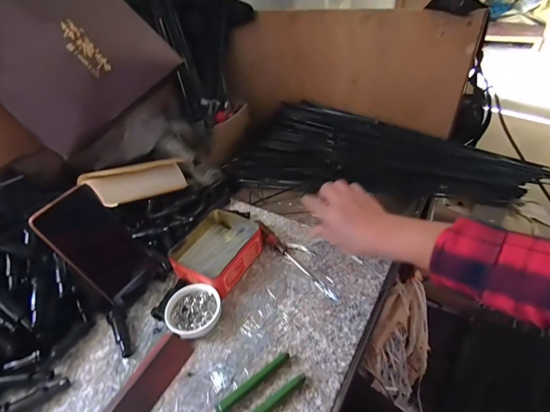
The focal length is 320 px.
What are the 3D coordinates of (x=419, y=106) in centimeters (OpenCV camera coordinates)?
(30.2, -20.9, 66.1)

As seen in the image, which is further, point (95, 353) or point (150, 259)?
point (150, 259)

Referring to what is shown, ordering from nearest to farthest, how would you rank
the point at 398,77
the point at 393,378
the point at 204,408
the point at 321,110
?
the point at 204,408, the point at 398,77, the point at 321,110, the point at 393,378

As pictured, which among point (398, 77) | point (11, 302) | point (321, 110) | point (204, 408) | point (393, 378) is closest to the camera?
point (204, 408)

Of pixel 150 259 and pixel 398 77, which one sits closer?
pixel 150 259

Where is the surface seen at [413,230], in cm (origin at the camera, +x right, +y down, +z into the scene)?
(16.7, 2.9, 37.9)

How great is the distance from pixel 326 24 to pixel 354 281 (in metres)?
0.515

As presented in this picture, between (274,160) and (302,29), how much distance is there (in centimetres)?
28.6

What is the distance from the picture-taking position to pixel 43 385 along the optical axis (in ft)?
1.253

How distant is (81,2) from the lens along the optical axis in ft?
1.673

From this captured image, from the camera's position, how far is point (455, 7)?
52.8 cm

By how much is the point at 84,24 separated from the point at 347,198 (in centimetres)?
49.3

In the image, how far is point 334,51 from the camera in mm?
668

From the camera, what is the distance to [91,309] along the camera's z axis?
1.490 ft

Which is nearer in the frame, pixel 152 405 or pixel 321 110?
pixel 152 405

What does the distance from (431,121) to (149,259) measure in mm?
611

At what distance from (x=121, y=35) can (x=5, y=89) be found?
200 mm

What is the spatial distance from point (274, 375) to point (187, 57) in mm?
664

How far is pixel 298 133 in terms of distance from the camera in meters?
0.738

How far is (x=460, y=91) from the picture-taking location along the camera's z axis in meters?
0.600

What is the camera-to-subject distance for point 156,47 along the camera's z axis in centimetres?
57.6

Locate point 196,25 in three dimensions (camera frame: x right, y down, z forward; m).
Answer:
(-0.176, -0.409, 0.713)

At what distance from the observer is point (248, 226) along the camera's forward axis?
52.6cm
